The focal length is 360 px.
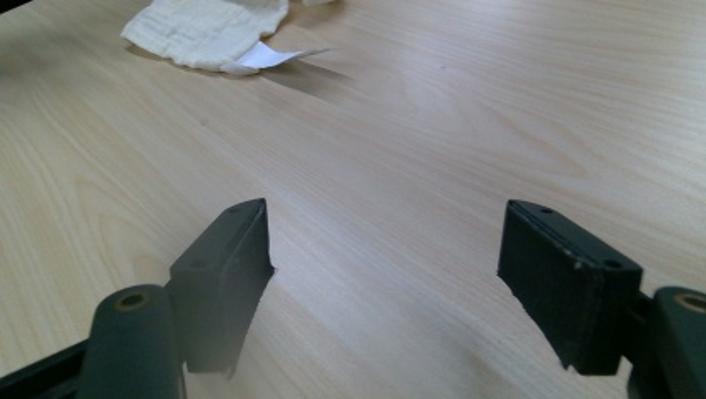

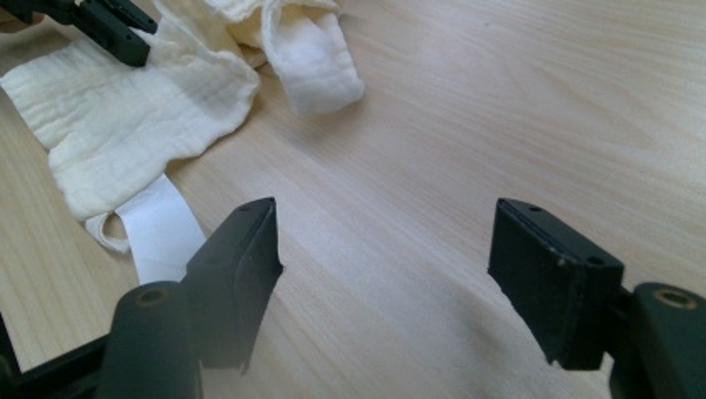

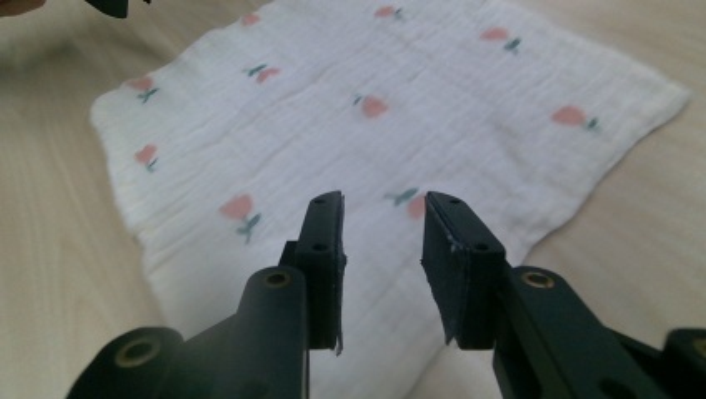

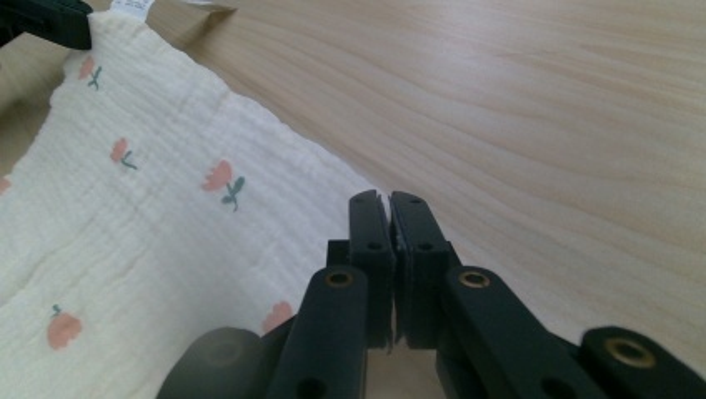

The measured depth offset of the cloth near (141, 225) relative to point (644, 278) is 6.8 centimeters.
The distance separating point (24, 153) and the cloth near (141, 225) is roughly 15.5 centimeters.
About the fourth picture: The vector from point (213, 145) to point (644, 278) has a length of 18.7 centimeters.
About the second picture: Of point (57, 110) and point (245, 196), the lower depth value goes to point (245, 196).
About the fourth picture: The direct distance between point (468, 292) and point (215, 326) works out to 9.4 centimeters.
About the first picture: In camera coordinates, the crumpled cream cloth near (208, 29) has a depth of 32.0 centimeters.
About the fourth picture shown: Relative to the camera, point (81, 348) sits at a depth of 14.9 centimeters.
